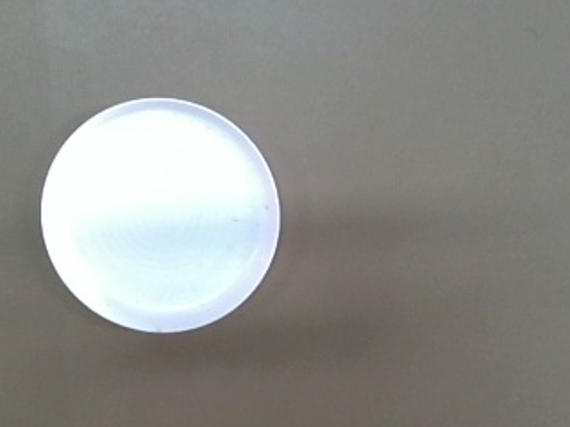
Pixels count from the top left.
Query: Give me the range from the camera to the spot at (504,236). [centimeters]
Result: approximately 58.3 cm
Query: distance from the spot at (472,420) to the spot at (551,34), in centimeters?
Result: approximately 32.6 cm
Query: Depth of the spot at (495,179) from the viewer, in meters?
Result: approximately 0.575 m
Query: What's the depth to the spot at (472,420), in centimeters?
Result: approximately 61.0 cm
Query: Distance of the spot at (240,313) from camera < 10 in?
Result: no
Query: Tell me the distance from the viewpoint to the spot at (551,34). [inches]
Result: approximately 22.0 in
